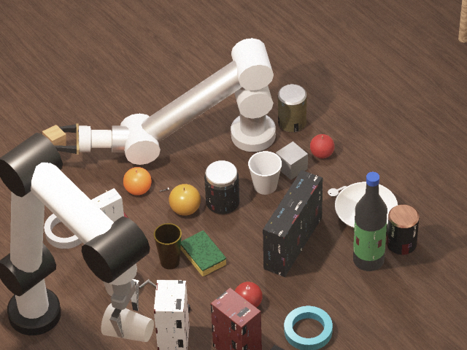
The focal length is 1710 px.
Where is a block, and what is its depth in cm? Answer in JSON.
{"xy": [292, 160], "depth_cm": 429.6}
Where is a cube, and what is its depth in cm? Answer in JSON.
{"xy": [55, 135], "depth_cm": 427.0}
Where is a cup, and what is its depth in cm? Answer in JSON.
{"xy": [129, 325], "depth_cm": 363.9}
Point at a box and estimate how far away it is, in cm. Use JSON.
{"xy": [171, 315], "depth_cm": 385.7}
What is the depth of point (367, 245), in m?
4.054
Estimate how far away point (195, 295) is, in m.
4.091
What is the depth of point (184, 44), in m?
4.666
